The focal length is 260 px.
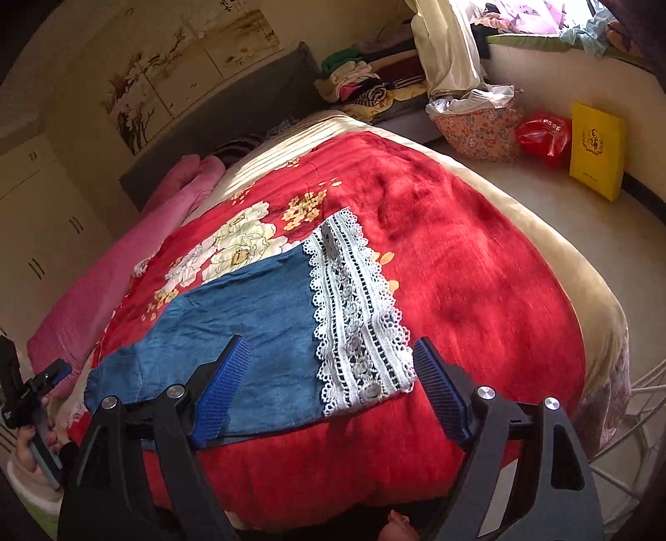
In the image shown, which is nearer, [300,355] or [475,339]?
[475,339]

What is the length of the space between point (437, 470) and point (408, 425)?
38 millimetres

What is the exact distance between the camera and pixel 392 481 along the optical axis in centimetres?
11.5

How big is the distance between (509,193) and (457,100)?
58.8cm

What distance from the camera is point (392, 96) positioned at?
128.2 cm

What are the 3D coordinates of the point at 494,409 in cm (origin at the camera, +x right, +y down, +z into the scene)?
(5.0, 4.1, 5.8)

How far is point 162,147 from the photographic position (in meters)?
1.782

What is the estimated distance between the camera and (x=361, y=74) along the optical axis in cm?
127.6

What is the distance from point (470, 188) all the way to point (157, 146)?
2.597 metres

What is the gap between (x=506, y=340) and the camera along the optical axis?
14.0 cm

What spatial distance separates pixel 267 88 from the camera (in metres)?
1.650

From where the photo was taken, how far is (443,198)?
0.256 m

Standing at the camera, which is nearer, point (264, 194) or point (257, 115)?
point (264, 194)

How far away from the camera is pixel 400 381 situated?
0.138 meters

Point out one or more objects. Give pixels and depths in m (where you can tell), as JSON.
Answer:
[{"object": "lace hem", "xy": [358, 321]}, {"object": "flowered basket", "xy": [479, 125], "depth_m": 0.973}, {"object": "red bag", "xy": [541, 133]}, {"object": "yellow box", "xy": [595, 150]}, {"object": "pants", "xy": [250, 325], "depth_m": 0.248}]

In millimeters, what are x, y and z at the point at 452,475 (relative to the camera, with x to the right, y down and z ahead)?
(73, 122, 104)

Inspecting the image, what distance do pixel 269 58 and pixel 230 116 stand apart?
653 millimetres

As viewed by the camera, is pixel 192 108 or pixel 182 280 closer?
pixel 182 280
